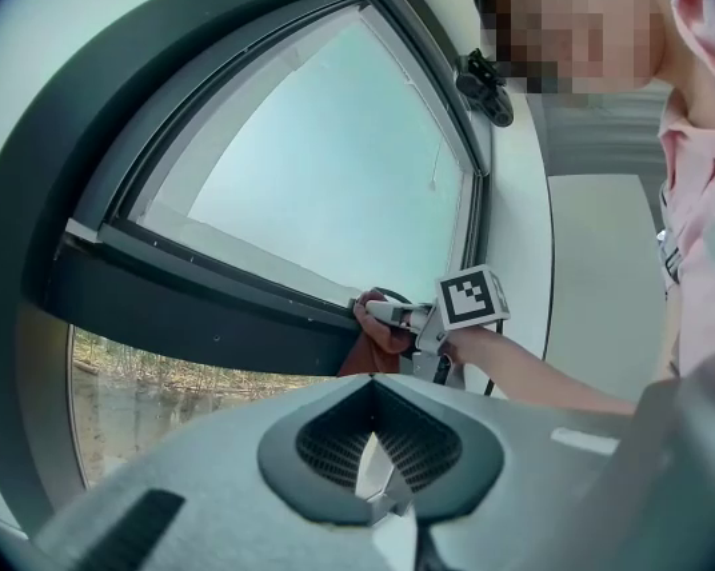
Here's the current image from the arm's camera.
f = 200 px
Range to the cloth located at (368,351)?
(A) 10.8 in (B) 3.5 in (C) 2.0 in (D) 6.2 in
A
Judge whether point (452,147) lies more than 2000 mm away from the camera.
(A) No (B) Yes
A
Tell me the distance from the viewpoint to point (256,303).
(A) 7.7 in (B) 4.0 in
A
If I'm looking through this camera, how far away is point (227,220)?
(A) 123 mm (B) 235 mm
B
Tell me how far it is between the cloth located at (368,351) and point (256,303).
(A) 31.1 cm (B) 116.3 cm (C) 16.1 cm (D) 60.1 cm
C
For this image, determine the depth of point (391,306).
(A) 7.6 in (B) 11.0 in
B
